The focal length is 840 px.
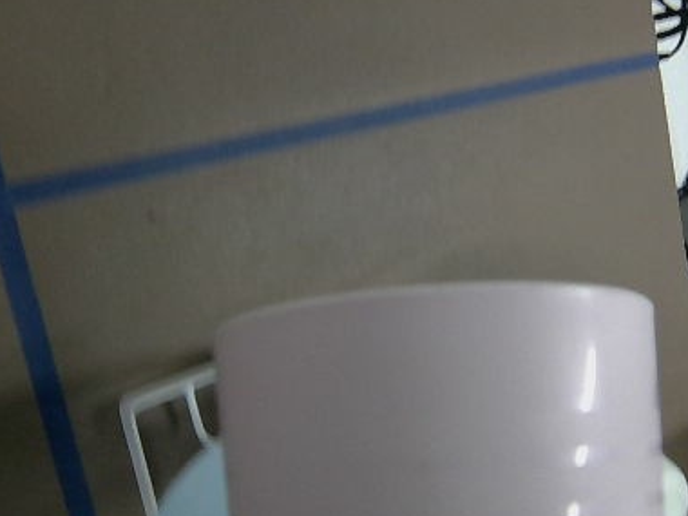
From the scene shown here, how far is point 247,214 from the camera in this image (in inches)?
14.70

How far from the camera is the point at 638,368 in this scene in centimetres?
12.5

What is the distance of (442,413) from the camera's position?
111 millimetres

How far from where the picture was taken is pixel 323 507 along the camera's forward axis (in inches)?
4.53

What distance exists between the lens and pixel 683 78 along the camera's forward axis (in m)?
0.691

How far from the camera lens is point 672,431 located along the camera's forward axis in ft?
1.800

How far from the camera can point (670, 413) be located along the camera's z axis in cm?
54.7

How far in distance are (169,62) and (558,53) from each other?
0.233m

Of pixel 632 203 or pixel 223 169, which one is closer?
pixel 223 169

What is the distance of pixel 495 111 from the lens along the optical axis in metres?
0.448

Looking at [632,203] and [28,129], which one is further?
[632,203]

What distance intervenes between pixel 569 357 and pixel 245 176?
0.272 m

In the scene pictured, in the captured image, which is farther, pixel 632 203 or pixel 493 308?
pixel 632 203

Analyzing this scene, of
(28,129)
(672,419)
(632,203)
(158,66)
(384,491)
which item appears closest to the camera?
(384,491)

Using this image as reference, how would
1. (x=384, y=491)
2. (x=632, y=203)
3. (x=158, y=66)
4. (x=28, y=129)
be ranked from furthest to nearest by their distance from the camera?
(x=632, y=203), (x=158, y=66), (x=28, y=129), (x=384, y=491)

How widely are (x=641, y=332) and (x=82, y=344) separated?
0.260 metres

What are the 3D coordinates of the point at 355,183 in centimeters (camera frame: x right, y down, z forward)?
(0.6, -3.6, 40.3)

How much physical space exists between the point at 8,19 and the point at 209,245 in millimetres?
119

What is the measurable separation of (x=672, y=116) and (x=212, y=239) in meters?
0.474

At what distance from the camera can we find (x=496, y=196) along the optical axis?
0.453 meters

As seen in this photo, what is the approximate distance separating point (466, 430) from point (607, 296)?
2.9 cm

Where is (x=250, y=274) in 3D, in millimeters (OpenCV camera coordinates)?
(-42, 7, 377)

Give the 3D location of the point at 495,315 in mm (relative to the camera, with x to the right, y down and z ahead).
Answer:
(20, 8, 112)
